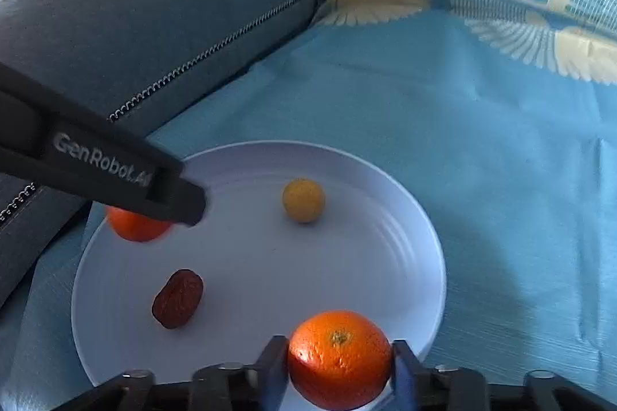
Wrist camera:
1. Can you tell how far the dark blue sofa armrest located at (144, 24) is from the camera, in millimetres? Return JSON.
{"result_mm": 282}
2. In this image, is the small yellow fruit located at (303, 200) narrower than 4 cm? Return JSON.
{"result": true}
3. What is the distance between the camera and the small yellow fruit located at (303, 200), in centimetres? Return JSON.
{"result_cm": 25.1}
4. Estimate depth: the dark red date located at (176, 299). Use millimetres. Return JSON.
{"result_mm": 208}
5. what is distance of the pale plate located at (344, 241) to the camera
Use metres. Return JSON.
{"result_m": 0.247}
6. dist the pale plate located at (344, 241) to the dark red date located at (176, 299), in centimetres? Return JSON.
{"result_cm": 9.9}
